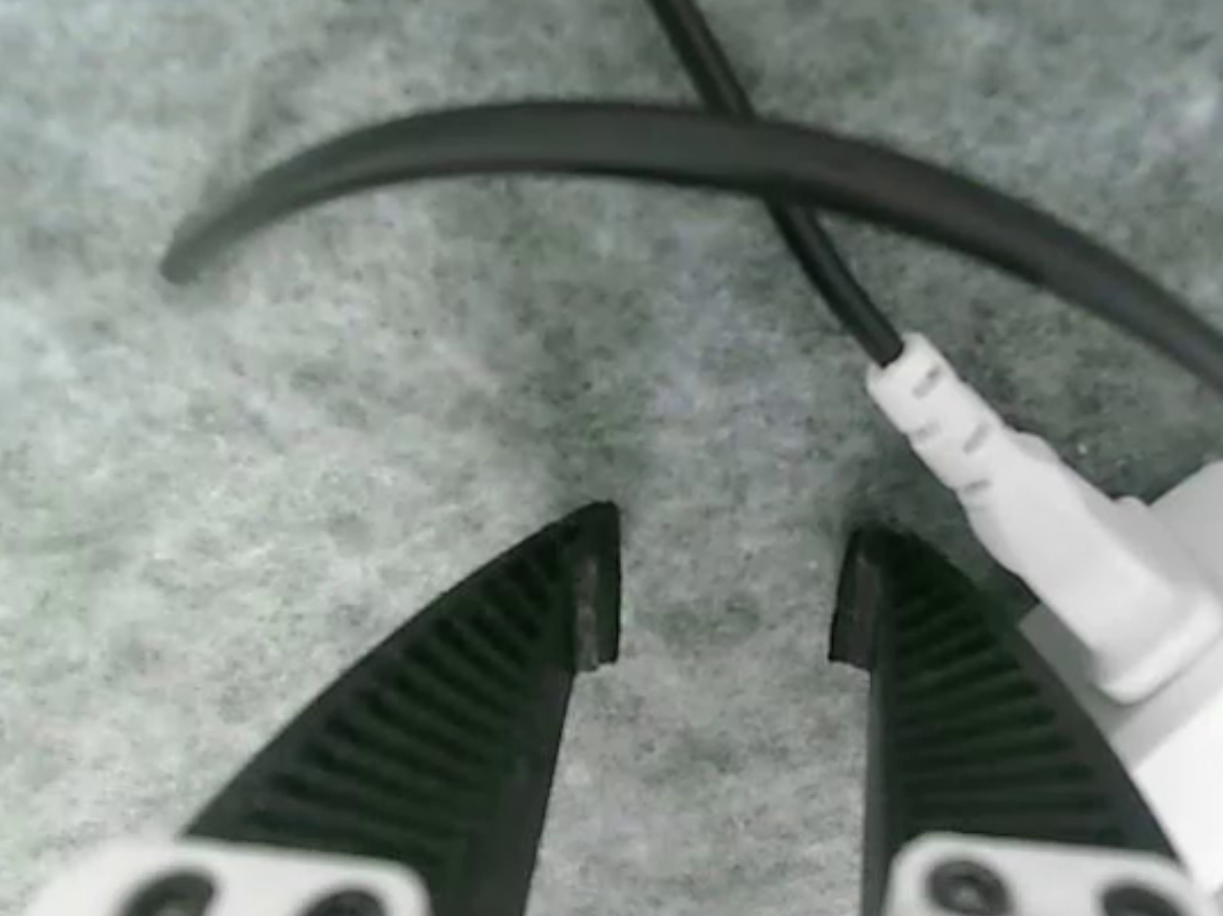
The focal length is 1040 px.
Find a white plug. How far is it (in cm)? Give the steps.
Pixel: (988, 486)
Endpoints: (884, 367), (1183, 667)
Apparent size = sqrt((1183 - 884)^2 + (667 - 367)^2) = 424 px
Actual size ≈ 4.0 cm
Distance = focal length * actual size / apparent size = 1040 * 4.0 / 424 = 9.8 cm
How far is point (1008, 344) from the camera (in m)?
0.112
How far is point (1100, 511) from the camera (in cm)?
10.1
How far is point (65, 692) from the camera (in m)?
0.145
